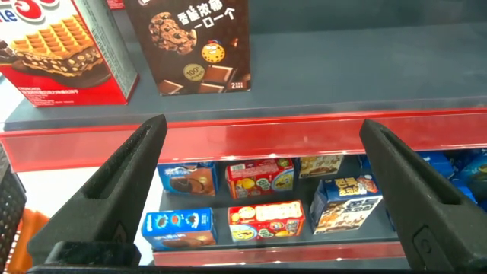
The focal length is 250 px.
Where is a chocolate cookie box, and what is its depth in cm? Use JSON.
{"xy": [192, 31], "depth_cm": 18.3}
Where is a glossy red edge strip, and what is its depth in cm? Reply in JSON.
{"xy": [386, 250], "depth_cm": 49.9}
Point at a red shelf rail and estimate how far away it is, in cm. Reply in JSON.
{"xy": [222, 140], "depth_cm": 21.5}
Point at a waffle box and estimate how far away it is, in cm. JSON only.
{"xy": [66, 65], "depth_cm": 19.2}
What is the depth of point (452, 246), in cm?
6.9
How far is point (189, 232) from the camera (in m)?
0.447
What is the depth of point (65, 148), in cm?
21.1
